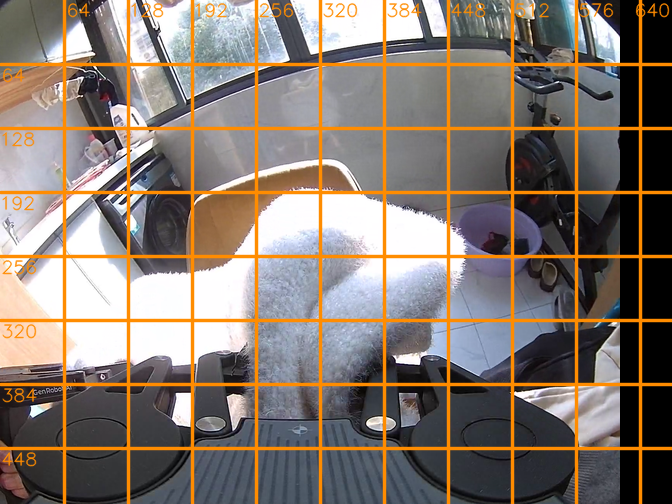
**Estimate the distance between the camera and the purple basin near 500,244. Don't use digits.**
one hundred nineteen centimetres

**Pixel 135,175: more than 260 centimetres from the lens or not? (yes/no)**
no

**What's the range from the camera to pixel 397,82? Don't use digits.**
one hundred twenty centimetres

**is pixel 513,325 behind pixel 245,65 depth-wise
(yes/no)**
no

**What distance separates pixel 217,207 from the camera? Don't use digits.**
sixty-three centimetres

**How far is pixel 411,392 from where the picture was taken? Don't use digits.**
eight centimetres

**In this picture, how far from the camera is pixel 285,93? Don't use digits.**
one hundred thirty-two centimetres

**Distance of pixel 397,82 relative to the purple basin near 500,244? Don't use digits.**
ninety-eight centimetres

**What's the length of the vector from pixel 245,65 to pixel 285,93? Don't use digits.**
thirty-two centimetres

